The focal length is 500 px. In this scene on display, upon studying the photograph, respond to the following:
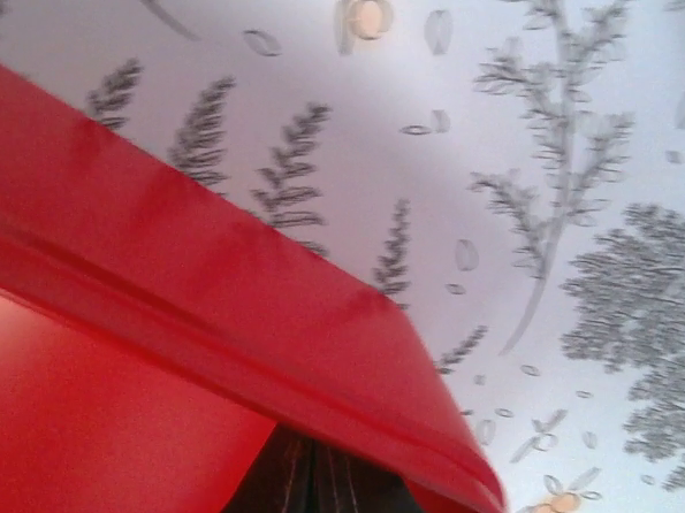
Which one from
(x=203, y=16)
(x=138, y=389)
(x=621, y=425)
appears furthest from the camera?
(x=621, y=425)

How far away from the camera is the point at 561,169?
0.384 feet

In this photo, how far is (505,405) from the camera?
14.5 centimetres

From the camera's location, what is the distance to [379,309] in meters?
0.113

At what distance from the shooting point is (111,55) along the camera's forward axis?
0.092 meters

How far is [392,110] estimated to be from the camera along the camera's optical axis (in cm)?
10.5

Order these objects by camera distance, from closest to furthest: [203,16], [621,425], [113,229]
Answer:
1. [113,229]
2. [203,16]
3. [621,425]

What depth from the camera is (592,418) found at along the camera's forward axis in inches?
6.01

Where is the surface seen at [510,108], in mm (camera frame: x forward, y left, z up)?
(109, -36, 32)

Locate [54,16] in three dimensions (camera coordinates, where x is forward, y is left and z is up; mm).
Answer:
(87, 53, 44)

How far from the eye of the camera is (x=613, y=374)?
14.7 cm

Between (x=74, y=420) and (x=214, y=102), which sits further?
(x=74, y=420)

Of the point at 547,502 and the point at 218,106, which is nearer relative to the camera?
the point at 218,106

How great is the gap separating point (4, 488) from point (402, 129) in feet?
0.470

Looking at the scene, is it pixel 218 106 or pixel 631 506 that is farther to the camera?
pixel 631 506

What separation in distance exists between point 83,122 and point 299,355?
0.062 m

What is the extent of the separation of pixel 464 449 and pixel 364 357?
23mm

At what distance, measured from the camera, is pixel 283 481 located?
64 millimetres

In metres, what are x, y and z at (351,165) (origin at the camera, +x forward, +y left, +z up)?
(0.108, -0.002, 0.020)

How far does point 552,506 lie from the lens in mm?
167

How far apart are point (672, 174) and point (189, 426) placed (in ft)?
0.451

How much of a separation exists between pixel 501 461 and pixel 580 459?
0.027 metres

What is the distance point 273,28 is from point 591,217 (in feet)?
0.285
